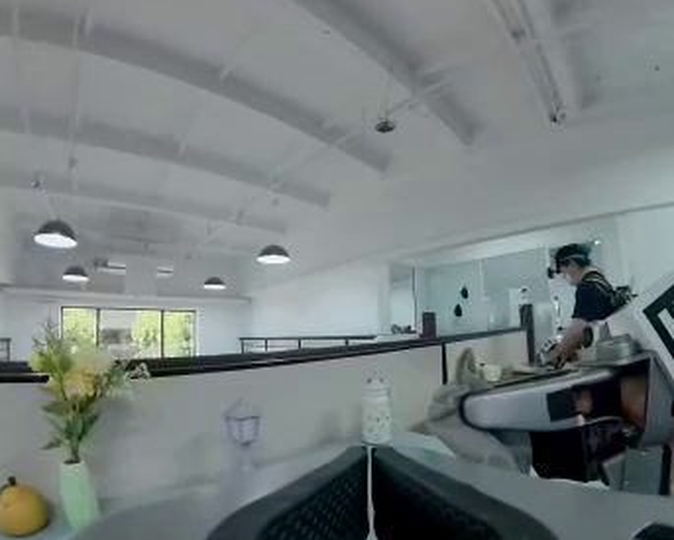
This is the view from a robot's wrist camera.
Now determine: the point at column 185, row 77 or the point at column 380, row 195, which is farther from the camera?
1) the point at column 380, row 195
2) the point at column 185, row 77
1
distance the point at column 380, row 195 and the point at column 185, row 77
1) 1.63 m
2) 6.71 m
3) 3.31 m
3
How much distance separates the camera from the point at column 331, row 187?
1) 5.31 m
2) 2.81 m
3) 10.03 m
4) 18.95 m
1
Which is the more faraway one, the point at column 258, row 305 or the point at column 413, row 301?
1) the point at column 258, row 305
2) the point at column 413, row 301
1
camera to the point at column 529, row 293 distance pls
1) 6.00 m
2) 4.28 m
2
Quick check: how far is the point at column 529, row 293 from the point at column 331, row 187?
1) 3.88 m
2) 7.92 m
1
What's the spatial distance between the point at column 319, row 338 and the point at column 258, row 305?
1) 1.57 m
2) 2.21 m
1
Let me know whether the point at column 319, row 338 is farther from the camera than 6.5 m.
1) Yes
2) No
2
